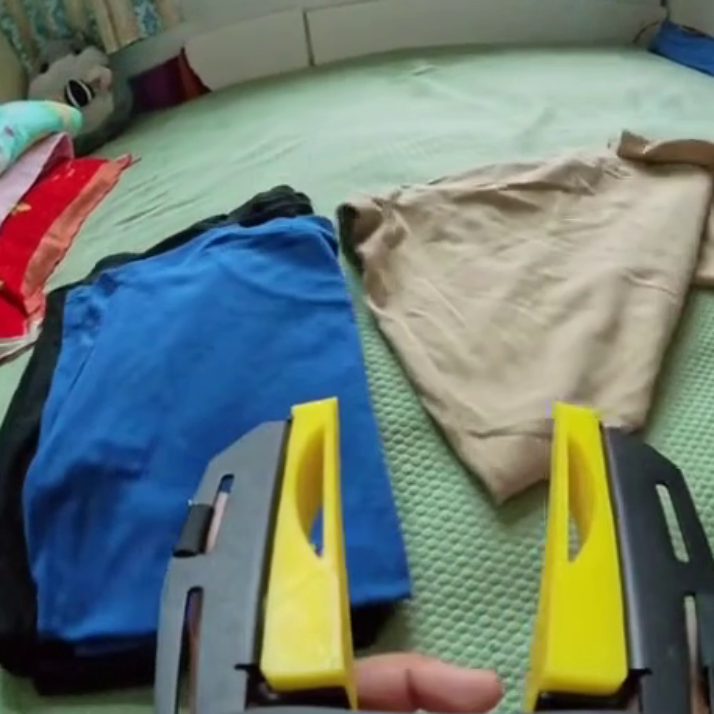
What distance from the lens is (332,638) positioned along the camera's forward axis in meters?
0.061

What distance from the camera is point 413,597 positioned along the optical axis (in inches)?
6.83

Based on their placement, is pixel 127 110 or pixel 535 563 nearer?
pixel 535 563

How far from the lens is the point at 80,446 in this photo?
20.7cm

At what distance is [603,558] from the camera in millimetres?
65

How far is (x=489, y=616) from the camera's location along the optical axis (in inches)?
6.29

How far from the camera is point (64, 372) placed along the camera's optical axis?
256 mm

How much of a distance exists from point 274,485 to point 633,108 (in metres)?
0.750

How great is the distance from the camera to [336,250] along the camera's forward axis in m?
0.290

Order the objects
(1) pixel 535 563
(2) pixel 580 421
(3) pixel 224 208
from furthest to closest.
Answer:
(3) pixel 224 208 → (1) pixel 535 563 → (2) pixel 580 421

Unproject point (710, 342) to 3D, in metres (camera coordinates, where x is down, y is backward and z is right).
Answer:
(-0.018, -0.220, 0.221)

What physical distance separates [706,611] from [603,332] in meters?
0.218

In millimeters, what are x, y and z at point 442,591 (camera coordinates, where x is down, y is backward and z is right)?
(102, -172, 35)

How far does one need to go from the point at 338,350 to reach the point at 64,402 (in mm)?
163

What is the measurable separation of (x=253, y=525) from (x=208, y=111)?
1.050 metres

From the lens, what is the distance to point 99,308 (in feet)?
0.928

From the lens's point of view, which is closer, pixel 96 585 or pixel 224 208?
pixel 96 585

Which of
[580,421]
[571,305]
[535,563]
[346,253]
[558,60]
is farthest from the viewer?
[558,60]

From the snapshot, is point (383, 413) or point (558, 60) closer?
point (383, 413)

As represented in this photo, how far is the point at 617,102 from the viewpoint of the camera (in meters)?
0.568

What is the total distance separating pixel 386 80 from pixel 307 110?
0.681ft

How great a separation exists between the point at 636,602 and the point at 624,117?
0.679m

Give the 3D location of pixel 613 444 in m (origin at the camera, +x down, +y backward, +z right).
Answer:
(0.019, -0.089, 0.059)
